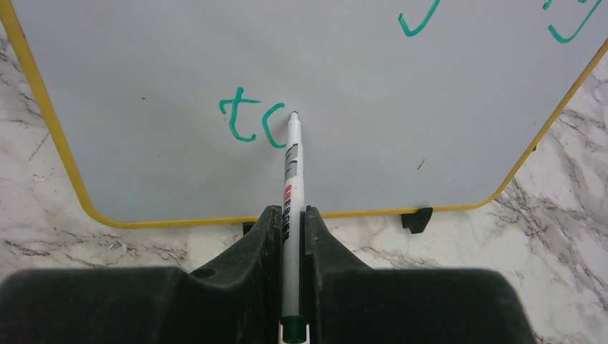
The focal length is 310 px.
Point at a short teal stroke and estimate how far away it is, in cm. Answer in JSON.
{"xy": [410, 32], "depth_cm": 17.5}
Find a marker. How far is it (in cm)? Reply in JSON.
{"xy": [292, 319], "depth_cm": 10.0}
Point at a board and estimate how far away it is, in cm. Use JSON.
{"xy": [429, 85], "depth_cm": 20.1}
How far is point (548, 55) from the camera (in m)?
0.20
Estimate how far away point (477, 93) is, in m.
0.21
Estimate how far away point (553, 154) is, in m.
0.39
